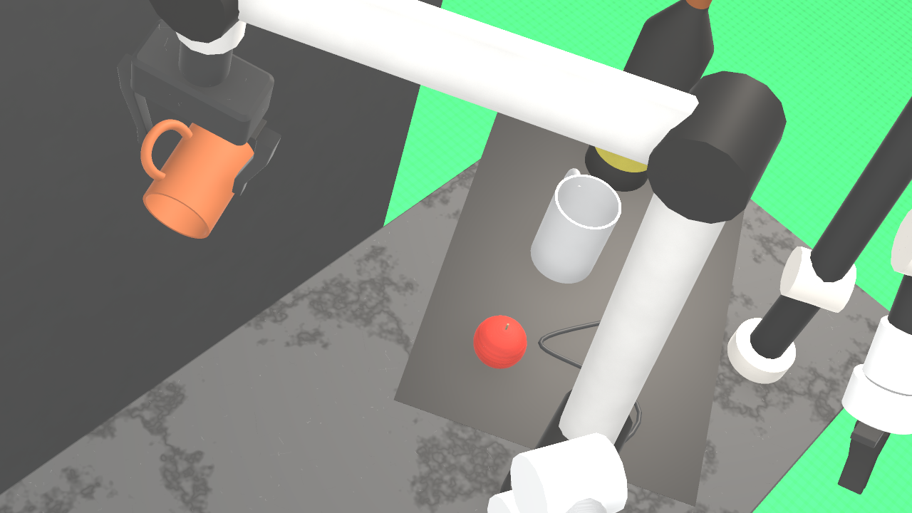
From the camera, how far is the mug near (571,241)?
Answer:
1.40m
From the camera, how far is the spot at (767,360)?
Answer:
1.42m
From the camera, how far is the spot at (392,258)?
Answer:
1.44m
